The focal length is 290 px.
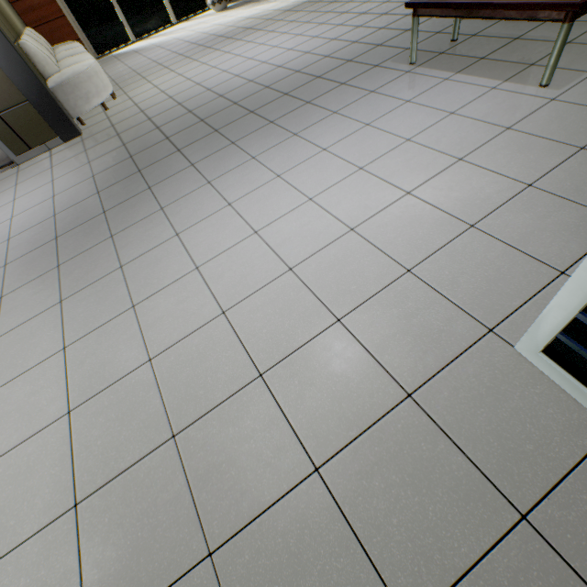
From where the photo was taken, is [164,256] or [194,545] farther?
[164,256]

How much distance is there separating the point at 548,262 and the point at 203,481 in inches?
77.4

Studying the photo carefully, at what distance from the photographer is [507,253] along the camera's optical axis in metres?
1.59

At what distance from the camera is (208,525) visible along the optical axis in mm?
1171

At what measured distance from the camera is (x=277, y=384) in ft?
4.76

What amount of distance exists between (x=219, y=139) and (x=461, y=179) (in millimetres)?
2558

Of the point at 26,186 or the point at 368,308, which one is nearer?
the point at 368,308

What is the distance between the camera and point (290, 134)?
2.99 meters

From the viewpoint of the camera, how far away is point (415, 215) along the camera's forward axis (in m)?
1.91

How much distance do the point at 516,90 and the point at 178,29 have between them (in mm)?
9786

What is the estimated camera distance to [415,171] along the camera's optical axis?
2.17 meters

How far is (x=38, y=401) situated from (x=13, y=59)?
15.5 feet

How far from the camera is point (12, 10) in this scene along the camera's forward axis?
6.62m

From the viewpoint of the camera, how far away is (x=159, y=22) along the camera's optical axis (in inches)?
350

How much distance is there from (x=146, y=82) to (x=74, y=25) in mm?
4948

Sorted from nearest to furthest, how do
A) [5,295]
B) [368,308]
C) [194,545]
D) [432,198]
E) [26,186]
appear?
1. [194,545]
2. [368,308]
3. [432,198]
4. [5,295]
5. [26,186]

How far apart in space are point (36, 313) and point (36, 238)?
117 centimetres

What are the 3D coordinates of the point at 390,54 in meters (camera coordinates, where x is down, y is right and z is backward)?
(-2.95, 1.20, -3.63)

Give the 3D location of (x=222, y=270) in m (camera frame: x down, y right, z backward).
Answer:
(-0.16, -0.49, -2.03)

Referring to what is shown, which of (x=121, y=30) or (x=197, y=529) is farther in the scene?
(x=121, y=30)

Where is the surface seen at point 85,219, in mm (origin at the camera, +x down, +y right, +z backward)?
(-737, -2074, -2930)

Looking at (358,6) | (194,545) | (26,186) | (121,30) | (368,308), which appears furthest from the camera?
(121,30)

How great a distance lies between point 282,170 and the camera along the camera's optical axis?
262 cm
